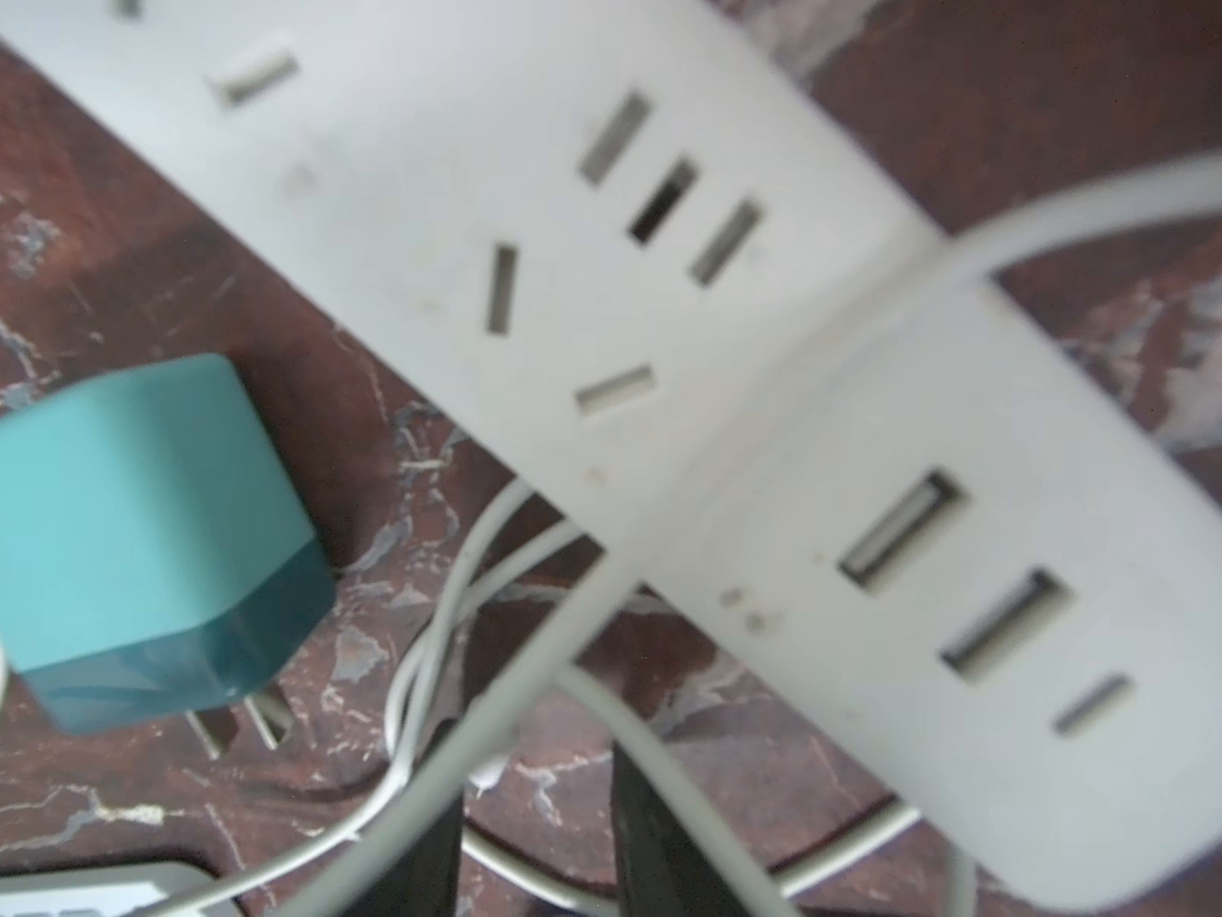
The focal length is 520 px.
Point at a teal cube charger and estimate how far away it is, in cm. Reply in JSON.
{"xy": [117, 517], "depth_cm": 6.6}
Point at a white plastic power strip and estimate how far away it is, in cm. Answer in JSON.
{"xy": [556, 196], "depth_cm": 4.6}
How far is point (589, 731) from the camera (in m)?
0.099
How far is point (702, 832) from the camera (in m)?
0.067
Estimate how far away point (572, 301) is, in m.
0.048
